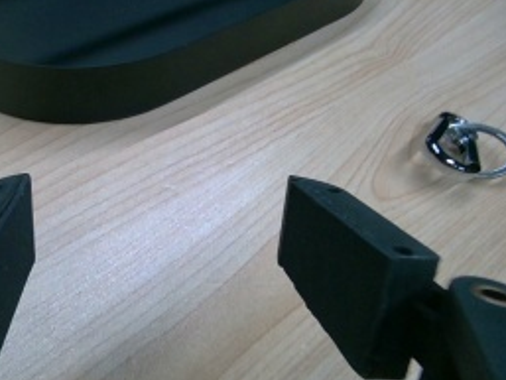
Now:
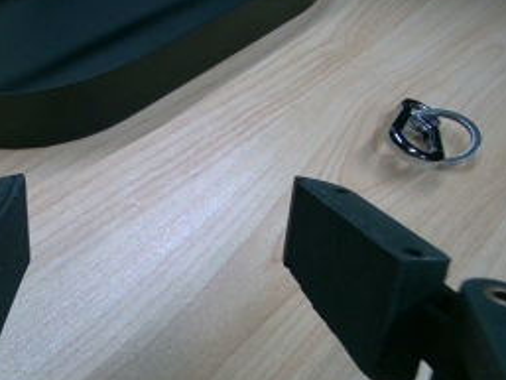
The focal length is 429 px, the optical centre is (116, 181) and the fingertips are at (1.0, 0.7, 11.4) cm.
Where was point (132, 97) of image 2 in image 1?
[173, 84]
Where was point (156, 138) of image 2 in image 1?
[193, 126]
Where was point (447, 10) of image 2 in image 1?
[493, 27]
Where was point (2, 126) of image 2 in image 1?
[42, 100]
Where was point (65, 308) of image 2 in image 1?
[98, 281]
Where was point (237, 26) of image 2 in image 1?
[281, 23]
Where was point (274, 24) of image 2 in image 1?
[316, 25]
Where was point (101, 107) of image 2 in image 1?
[140, 91]
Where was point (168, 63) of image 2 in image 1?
[211, 54]
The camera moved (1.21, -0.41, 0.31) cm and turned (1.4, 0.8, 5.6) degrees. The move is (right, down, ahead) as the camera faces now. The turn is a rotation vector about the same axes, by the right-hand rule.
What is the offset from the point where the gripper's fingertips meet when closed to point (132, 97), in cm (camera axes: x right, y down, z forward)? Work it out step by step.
Match in image 1: (173, 84)
Lens distortion: small
Without the rotation = (173, 84) rotated by (-1.4, -0.8, -5.6) degrees = (157, 90)
Parallax in x = 157 - 132 = 25 px
Pixels from centre = 157 - 116 = 41 px
Depth = (focal length * move right - pixels from centre * move ahead) / parallax = (429 * 1.21 - 41 * 0.31) / 25 = (519.09 - 12.71) / 25 = 506.38 / 25 = 20.3 cm
Right of the camera = (x - centre x) * depth / focal length = (132 - 116) * 20.3 / 429 = 0.8 cm
Down from the camera = (y - centre y) * depth / focal length = (97 - 181) * 20.3 / 429 = -4.0 cm
Offset = (right, down, depth) - fingertips = (0.8, -4.0, 20.3) - (1.0, 0.7, 11.4) = (-0.2, -4.7, 8.9) cm
Would closing now pinch that exact spot? no
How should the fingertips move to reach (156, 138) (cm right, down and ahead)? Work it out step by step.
Match in image 1: (193, 126)
Lens distortion: small
Without the rotation = (193, 126) rotated by (-1.4, -0.8, -5.6) degrees = (181, 130)
Parallax in x = 181 - 156 = 25 px
Pixels from centre = 181 - 116 = 65 px
Depth = (focal length * move right - pixels from centre * move ahead) / parallax = (429 * 1.21 - 65 * 0.31) / 25 = (519.09 - 20.15) / 25 = 498.94 / 25 = 20.0 cm
Right of the camera = (x - centre x) * depth / focal length = (156 - 116) * 20.0 / 429 = 1.9 cm
Down from the camera = (y - centre y) * depth / focal length = (138 - 181) * 20.0 / 429 = -2.0 cm
Offset = (right, down, depth) - fingertips = (1.9, -2.0, 20.0) - (1.0, 0.7, 11.4) = (0.9, -2.7, 8.6) cm
Would closing now pinch that exact spot? no
